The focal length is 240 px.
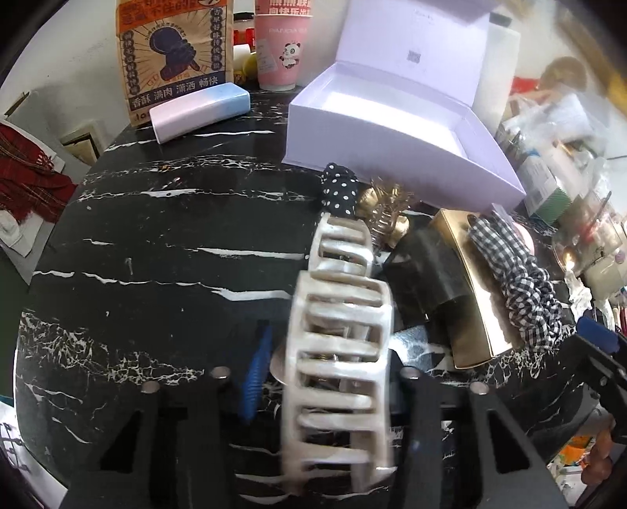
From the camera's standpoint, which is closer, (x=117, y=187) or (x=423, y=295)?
(x=423, y=295)

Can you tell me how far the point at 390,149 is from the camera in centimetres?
16.4

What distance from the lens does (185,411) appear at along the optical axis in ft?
0.198

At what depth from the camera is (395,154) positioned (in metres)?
0.166

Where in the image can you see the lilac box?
[396, 129]

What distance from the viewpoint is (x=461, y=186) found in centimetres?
16.9

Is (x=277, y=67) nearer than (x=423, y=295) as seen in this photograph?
No

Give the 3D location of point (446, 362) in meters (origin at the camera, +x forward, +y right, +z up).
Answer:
(0.128, 0.086, -0.063)

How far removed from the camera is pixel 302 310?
3.39 inches

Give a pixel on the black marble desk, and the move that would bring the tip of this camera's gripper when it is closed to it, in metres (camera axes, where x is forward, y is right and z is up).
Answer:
(157, 243), offset (0.016, -0.111, 0.050)

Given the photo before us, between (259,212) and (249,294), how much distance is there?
0.064 metres

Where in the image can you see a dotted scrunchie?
(339, 188)

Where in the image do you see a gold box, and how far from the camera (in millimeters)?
(478, 298), 112 millimeters

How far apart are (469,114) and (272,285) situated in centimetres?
37.6

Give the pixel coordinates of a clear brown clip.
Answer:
[388,212]

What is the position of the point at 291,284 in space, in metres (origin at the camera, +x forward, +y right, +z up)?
(0.145, -0.013, -0.012)

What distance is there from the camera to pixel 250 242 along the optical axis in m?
0.156

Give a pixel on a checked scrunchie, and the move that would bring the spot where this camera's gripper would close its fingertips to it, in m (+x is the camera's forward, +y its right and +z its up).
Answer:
(510, 270), offset (-0.031, 0.109, 0.032)

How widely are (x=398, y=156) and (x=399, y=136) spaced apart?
18 mm

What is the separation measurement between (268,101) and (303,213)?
22.4 cm

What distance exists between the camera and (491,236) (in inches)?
4.32

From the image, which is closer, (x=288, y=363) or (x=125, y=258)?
(x=288, y=363)

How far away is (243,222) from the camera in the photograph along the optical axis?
16.3cm
